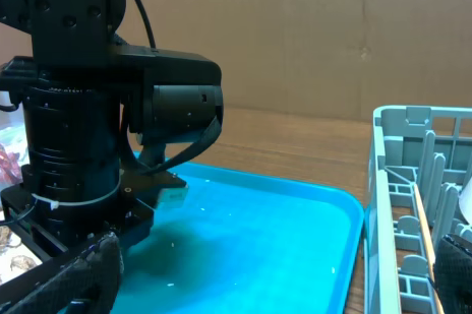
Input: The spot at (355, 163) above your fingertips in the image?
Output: Yes.
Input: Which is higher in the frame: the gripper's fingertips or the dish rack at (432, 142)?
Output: The dish rack at (432, 142).
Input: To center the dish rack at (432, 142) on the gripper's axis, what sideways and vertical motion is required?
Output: Right: 18.3 cm, down: 10.5 cm.
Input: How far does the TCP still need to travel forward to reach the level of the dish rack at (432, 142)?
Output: 27.9 cm.
